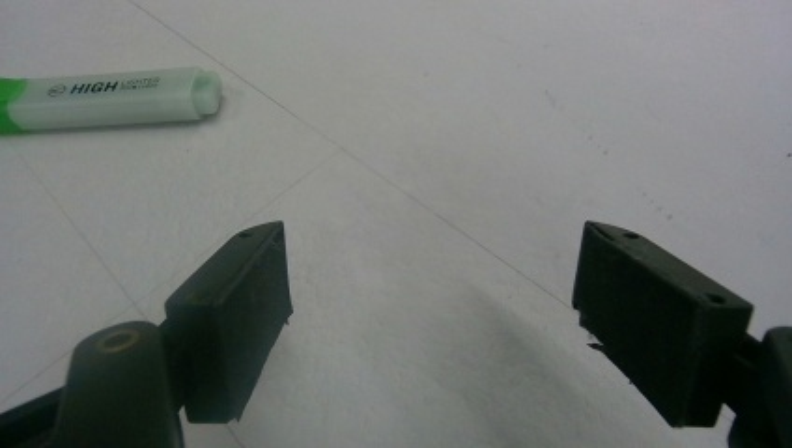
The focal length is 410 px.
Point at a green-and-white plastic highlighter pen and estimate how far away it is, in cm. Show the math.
Position in the image: (113, 96)
Edges: (109, 76), (112, 126)
Apparent size = √((112 - 109)² + (126 - 76)²) = 50 px
Actual size ≈ 2.2 cm
Distance from the camera = focal length × actual size / apparent size = 410 × 2.2 / 50 = 18.0 cm
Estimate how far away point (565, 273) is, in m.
0.14
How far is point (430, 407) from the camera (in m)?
0.11
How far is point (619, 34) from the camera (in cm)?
21.5
